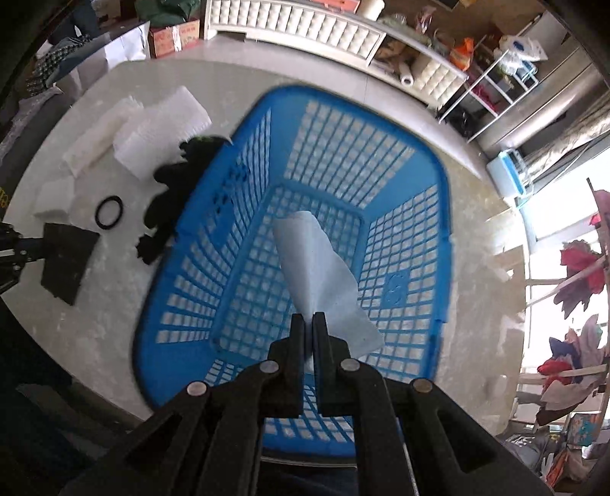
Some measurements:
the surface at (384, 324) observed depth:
20.4 cm
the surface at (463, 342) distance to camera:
29.9 cm
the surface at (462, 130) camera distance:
122.8 cm
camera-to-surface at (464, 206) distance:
37.9 cm
